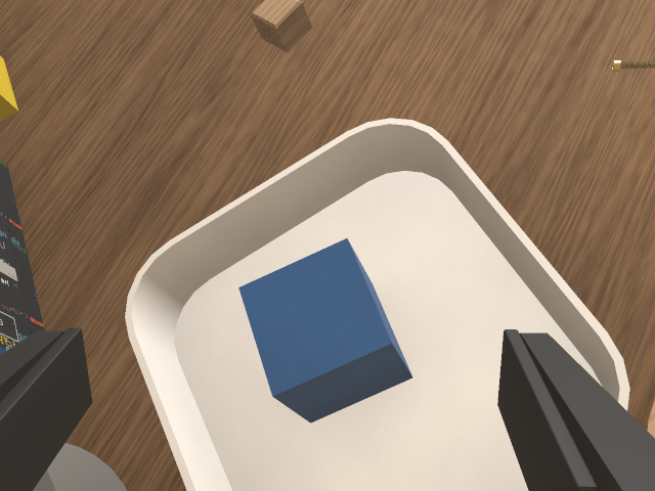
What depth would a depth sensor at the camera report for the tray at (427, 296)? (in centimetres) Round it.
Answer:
26 cm
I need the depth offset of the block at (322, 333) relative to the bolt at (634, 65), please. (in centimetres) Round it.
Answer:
-6 cm
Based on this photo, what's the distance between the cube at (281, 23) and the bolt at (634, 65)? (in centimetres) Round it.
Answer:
16 cm
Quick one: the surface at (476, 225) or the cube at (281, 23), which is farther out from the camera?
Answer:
the cube at (281, 23)
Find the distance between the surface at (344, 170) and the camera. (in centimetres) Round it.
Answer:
27 cm
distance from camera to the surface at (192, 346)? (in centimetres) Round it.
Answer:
28 cm
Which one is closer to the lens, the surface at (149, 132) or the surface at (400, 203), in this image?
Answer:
the surface at (400, 203)
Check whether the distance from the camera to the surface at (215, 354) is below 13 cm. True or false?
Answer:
false
